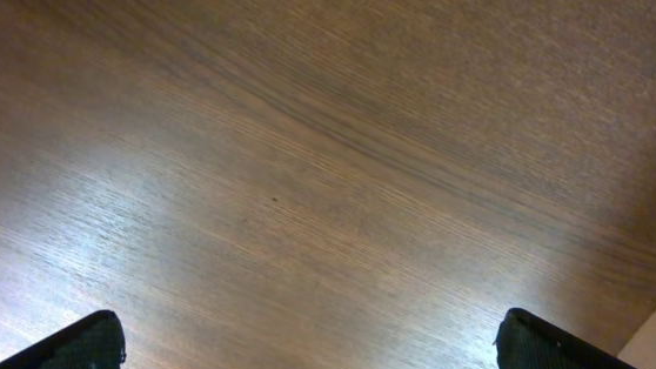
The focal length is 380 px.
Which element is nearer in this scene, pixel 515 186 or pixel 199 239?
pixel 515 186

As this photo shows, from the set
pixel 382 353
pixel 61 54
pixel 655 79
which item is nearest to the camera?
pixel 655 79

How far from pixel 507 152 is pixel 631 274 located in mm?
127

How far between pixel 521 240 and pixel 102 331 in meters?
0.260

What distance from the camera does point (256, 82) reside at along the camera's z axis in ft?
0.827

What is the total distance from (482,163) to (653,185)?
0.347ft

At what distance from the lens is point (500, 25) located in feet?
0.746

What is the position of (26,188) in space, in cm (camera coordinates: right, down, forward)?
(-24.4, 0.3, 29.8)

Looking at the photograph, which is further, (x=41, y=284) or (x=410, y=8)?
(x=41, y=284)

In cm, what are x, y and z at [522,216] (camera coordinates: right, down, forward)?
(13.2, 2.2, 26.2)

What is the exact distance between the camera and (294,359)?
0.322 metres

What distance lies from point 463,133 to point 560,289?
137 mm

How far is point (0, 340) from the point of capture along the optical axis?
356 mm

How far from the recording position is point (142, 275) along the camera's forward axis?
12.27 inches

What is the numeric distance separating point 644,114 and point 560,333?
0.733 feet

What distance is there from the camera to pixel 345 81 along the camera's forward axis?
24.6 cm

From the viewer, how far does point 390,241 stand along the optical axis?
0.278m

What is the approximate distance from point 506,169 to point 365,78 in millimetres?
110

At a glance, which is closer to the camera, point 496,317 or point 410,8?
point 410,8

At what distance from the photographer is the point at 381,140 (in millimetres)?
255

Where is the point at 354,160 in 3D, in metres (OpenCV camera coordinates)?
(0.018, -0.016, 0.261)

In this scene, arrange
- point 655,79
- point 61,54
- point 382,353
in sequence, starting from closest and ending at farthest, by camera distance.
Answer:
point 655,79 → point 61,54 → point 382,353

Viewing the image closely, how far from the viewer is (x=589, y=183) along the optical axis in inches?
9.85
